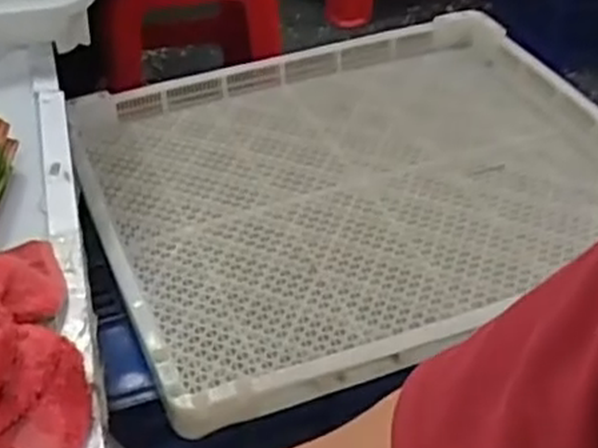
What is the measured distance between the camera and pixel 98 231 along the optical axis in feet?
2.98

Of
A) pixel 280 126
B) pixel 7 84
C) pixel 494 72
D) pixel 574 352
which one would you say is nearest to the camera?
pixel 574 352

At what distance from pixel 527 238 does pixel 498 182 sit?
91 millimetres

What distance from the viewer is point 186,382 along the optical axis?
80.8 centimetres

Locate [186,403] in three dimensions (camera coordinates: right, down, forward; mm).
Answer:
(-102, 162, 740)

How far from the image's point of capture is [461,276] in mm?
933

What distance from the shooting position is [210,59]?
6.466ft

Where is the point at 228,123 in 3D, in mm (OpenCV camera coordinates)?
(-95, -136, 1108)

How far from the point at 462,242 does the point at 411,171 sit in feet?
0.42

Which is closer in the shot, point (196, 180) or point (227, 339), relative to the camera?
point (227, 339)

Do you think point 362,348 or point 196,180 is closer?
point 362,348

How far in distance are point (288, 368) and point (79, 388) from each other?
0.29m

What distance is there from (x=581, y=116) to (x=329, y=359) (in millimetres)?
522

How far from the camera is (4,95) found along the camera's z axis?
2.636 feet

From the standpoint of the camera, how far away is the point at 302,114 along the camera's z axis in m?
1.14

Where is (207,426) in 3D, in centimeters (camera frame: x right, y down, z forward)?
(-8.5, 18.7, 76.2)

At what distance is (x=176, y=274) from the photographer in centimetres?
90.1

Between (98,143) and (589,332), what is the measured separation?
0.88 m

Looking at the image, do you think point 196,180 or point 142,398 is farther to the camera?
point 196,180

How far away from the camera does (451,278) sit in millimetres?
931

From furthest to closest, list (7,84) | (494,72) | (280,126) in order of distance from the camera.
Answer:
(494,72) > (280,126) > (7,84)

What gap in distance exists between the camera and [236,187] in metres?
1.00

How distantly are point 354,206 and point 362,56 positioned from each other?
29.4 cm
